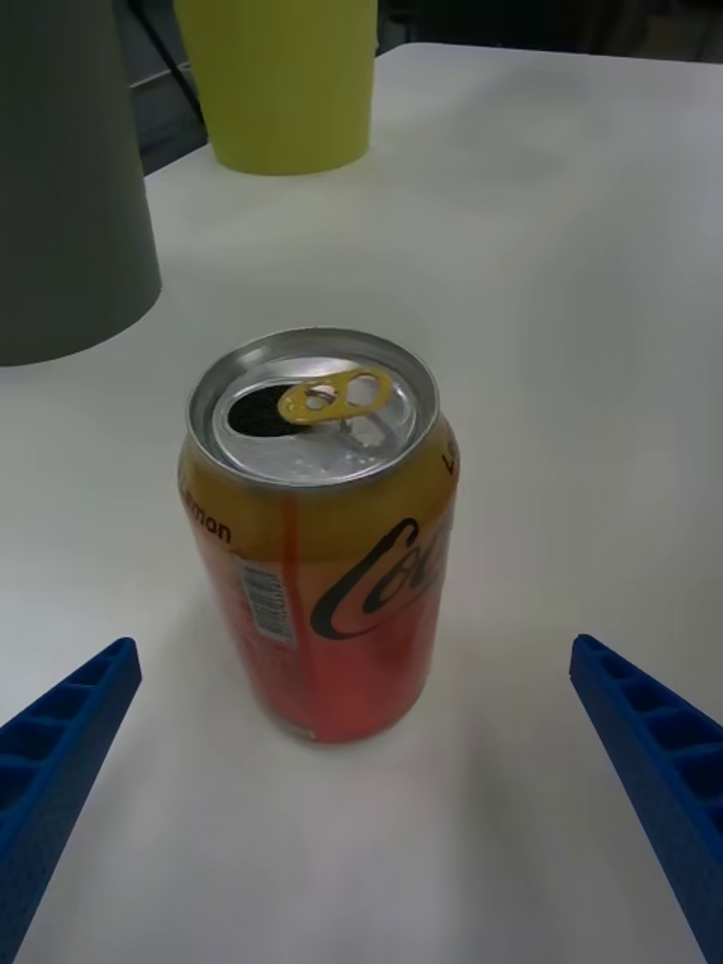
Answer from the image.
Does the can stretch wider than 12 cm? no
Find the distance between the can and the camera. (Unit: cm) roughly 11.7 cm
